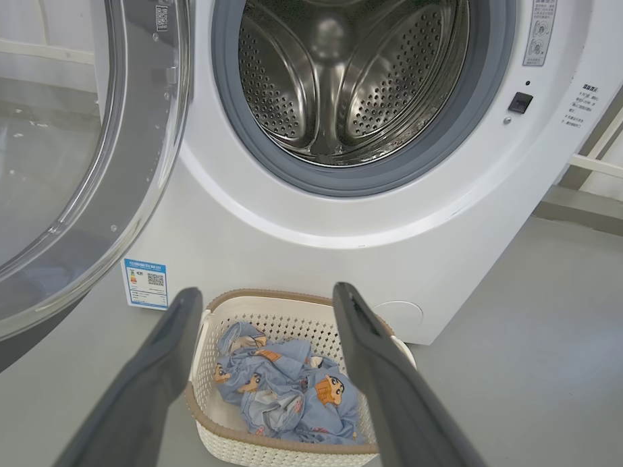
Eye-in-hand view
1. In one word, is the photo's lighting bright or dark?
Bright
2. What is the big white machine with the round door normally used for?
Washing clothes
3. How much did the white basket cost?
The photo can't show what the basket cost.
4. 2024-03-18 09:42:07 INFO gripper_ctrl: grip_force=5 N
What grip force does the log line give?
The log line gives a grip force of 5 N.
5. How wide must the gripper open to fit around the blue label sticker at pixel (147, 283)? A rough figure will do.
68 mm.
